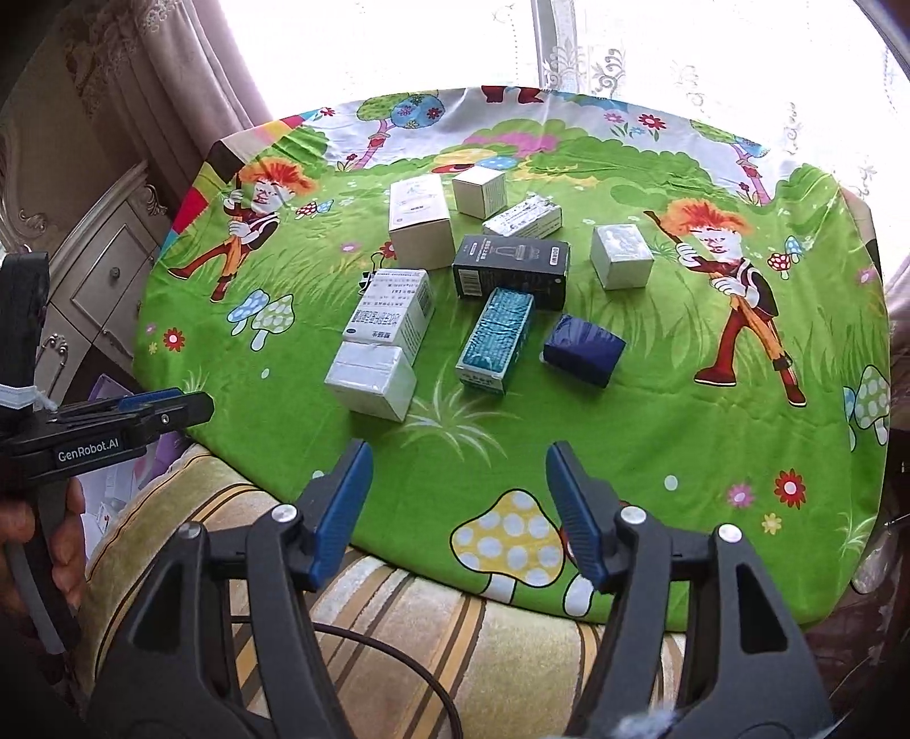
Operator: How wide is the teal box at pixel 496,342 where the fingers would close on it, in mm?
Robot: 34
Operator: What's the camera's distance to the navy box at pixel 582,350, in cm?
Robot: 21.2
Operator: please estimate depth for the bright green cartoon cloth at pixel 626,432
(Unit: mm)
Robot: 200
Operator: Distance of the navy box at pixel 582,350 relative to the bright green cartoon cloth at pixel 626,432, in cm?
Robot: 6.0
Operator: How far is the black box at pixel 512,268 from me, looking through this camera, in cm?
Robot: 23.8
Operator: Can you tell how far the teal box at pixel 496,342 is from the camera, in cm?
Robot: 22.0
